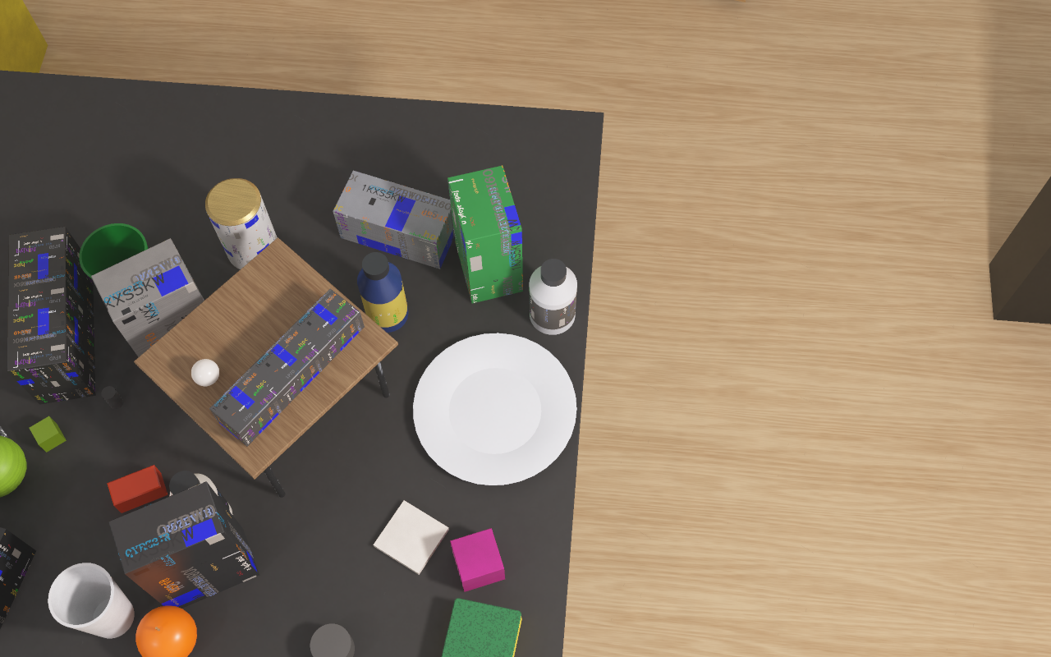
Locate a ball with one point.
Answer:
(205,372)

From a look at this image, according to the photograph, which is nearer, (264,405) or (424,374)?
(264,405)

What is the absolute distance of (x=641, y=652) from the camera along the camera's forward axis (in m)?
2.002

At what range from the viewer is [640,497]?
2.117m

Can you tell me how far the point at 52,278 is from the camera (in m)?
1.416

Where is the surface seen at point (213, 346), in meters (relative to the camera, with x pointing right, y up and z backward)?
(-0.342, -0.019, -1.328)

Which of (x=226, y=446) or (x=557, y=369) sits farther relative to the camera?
(x=557, y=369)

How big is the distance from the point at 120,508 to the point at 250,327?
0.265 metres

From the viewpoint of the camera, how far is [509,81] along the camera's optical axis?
2505mm

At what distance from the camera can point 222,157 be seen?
1608mm

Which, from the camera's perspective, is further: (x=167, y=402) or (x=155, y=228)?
(x=155, y=228)

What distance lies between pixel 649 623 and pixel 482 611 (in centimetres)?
77.5

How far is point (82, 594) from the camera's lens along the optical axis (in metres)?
1.311

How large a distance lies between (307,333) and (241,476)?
23.2 centimetres

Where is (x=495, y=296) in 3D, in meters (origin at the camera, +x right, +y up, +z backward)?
(-0.037, 0.039, -1.511)

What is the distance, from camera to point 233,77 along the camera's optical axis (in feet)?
8.252

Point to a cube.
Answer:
[478, 559]

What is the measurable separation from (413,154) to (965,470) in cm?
116.4

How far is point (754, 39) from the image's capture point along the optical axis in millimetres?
2546
